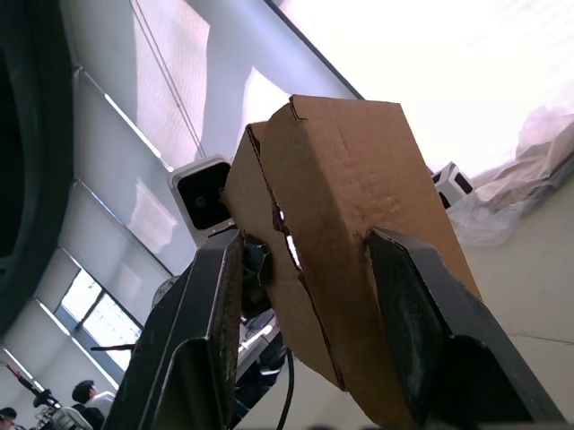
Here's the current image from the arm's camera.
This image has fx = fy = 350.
In this image, pixel 370,306 is behind pixel 445,287 by roughly 0.028 m.
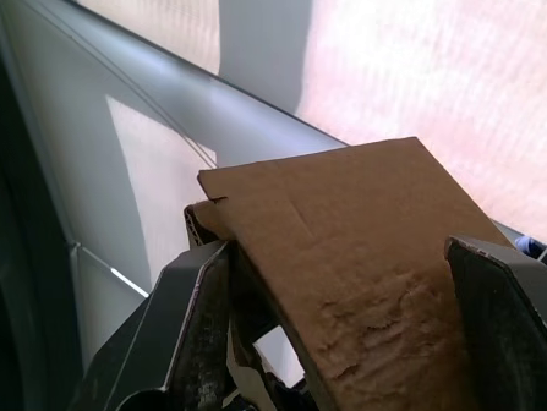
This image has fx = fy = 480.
In this image, pixel 406,212 is behind pixel 162,294 by roughly 0.042 m.
